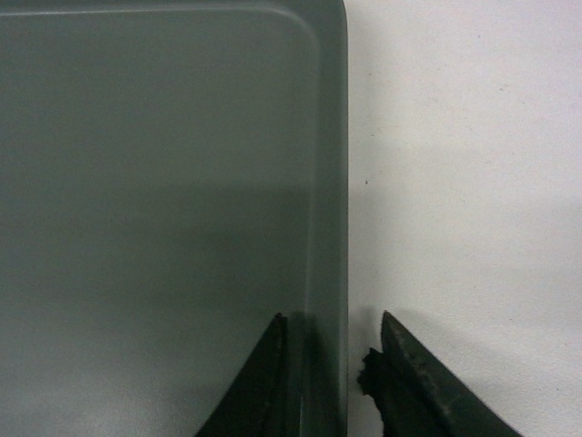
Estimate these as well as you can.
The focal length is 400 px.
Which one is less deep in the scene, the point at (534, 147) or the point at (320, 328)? the point at (320, 328)
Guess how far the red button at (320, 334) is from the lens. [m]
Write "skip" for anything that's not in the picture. skip
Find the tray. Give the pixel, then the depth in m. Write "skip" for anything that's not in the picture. (142, 187), 0.121 metres
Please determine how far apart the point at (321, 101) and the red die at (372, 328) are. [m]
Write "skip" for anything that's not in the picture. skip
